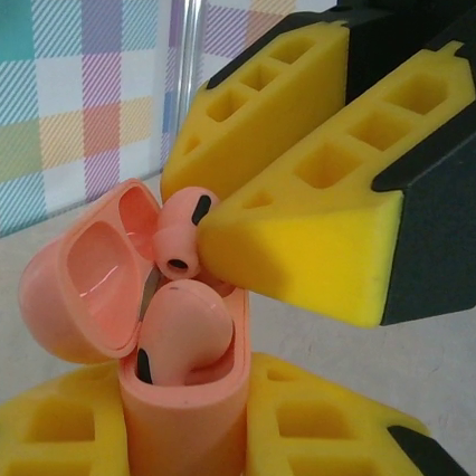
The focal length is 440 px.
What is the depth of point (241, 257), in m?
0.09
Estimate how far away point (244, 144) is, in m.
0.11
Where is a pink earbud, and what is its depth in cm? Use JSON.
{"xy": [187, 325], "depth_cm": 6.6}
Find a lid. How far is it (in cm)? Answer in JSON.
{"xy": [68, 288], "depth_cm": 6.0}
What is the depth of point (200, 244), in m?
0.09
